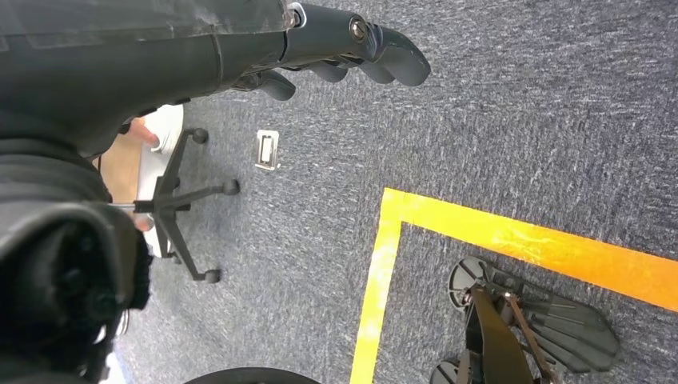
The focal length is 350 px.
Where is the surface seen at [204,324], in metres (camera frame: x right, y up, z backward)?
(-0.569, -0.544, -1.438)

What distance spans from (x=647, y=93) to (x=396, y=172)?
43.4cm

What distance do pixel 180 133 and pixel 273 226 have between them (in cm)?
83.8

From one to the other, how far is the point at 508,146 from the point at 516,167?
4.0 centimetres

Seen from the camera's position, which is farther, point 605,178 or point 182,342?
point 182,342

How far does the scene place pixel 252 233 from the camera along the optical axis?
1.200 metres

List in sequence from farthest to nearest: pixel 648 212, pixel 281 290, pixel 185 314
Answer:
1. pixel 185 314
2. pixel 281 290
3. pixel 648 212

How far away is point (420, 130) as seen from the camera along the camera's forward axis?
72.7 centimetres

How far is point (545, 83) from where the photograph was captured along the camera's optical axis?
0.560 meters

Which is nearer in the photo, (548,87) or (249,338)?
(548,87)

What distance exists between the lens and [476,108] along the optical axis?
2.099 feet

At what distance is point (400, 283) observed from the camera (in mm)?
759

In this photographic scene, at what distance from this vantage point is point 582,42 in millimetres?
528

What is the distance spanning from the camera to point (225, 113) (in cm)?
134.6

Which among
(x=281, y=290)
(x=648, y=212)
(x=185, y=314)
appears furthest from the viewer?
(x=185, y=314)

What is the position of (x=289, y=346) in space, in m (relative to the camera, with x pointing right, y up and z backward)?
(-0.156, -0.465, -1.050)

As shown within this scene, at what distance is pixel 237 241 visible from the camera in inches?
49.88

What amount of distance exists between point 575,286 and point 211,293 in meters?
1.273

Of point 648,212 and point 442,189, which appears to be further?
point 442,189

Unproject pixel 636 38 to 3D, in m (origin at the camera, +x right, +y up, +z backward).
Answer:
(0.422, 0.223, -0.486)

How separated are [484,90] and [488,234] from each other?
10.38 inches

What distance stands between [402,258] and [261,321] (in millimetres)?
636

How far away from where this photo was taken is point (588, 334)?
1.620 ft
